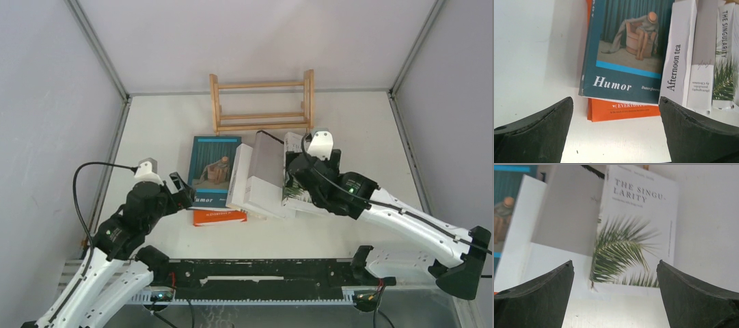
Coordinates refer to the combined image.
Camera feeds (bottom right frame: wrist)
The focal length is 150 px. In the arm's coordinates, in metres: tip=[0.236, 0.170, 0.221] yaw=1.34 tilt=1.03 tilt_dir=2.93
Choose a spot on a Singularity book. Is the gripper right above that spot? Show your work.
Singularity book: pixel (642, 215)
Spot straight below the gripper: (617, 264)
Offset right in the image ≈ 0.051 m
Offset up in the image ≈ 0.102 m
Image right, in the arm's axes = (cos(yaw), sin(yaw)) = (cos(1.34), sin(1.34)) = (0.229, 0.973)
Image up, in the arm's axes = (-sin(yaw), cos(yaw)) = (-0.973, 0.229)
Move = offset right × image right + offset up × image up = 0.051 × (0.229, 0.973) + 0.102 × (-0.973, 0.229) = (-0.088, 0.073) m
Goal = tip + move = (0.236, 0.170) + (-0.088, 0.073) = (0.148, 0.243) m
Distance to move = √((-0.088)² + 0.073²) = 0.114 m
Lined up (within 0.02 m)? 0.114 ≥ 0.02, so no
